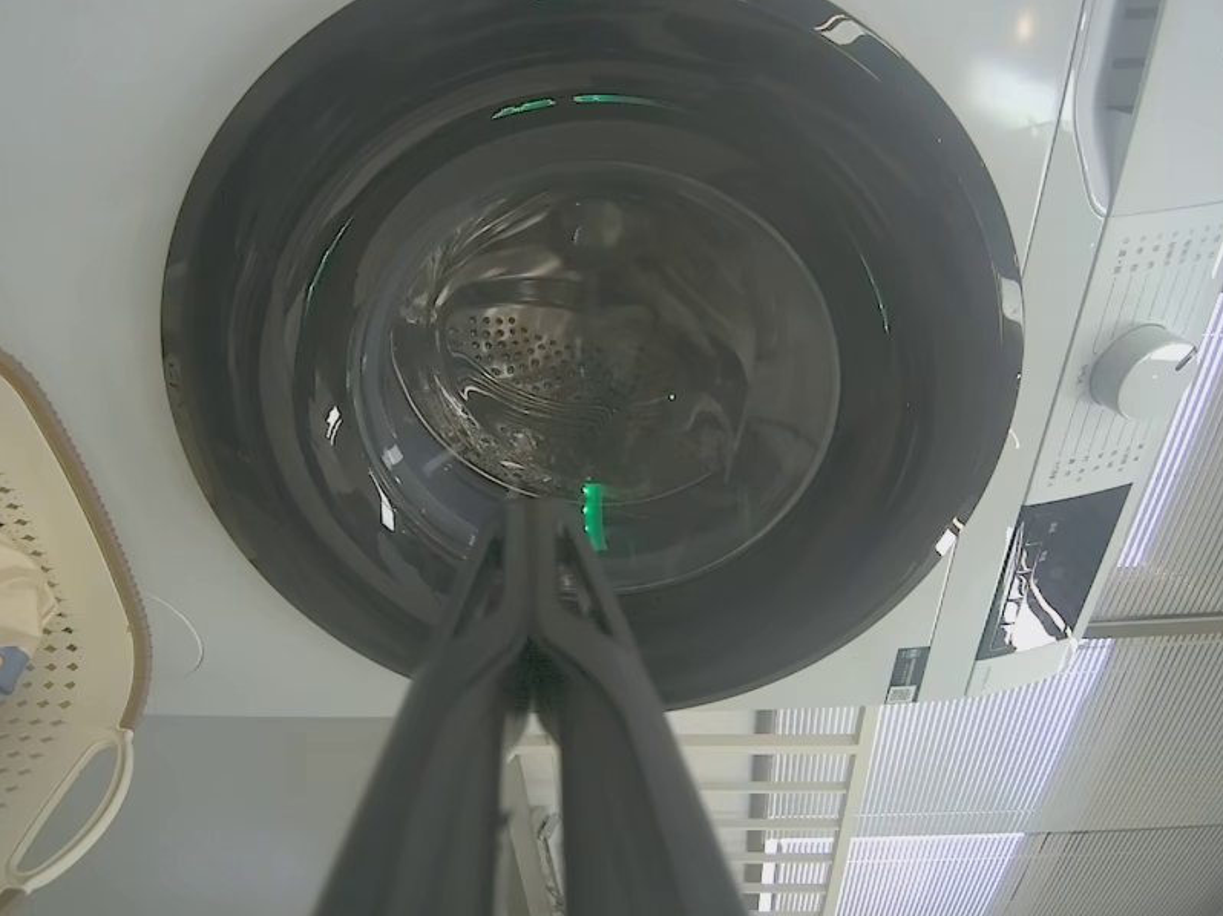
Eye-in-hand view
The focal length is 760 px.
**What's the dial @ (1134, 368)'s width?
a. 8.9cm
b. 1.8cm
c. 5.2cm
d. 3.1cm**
c

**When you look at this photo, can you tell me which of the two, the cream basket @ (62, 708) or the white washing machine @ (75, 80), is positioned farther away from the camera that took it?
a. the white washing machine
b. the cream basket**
b

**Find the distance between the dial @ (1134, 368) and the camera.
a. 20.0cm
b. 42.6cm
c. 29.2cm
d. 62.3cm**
b

